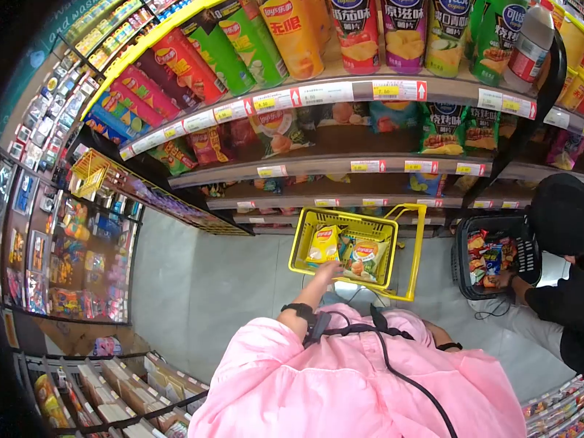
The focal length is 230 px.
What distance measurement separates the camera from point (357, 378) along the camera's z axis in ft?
0.657

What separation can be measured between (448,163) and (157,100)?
0.938 m

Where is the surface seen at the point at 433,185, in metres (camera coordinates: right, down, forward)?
(0.489, -0.122, 0.664)

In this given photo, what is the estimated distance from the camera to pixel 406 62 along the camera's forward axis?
265mm

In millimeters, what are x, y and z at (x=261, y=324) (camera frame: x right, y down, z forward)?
(-59, 184, 365)

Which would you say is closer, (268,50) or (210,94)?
(268,50)

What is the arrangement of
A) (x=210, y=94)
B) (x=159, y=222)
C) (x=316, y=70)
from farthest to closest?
(x=159, y=222) > (x=210, y=94) > (x=316, y=70)

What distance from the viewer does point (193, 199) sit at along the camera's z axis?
1.107 meters

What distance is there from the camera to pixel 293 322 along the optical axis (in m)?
0.411

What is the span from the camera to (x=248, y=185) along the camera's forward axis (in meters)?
0.992

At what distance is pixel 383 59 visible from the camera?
29.3 centimetres

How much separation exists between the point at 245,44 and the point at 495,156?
66.5cm

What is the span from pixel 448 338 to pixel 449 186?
551 mm

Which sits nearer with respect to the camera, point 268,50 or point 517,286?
point 268,50

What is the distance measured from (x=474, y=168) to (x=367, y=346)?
21.32 inches

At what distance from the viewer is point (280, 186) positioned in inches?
36.72

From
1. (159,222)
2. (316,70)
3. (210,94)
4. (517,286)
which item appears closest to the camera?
(316,70)

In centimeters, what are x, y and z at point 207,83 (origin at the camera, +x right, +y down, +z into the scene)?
(-17.8, -26.8, 36.8)

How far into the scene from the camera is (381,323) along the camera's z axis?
0.419 meters

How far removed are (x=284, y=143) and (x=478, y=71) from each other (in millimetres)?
503

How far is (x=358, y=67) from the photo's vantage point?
303mm

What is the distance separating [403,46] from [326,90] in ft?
0.512
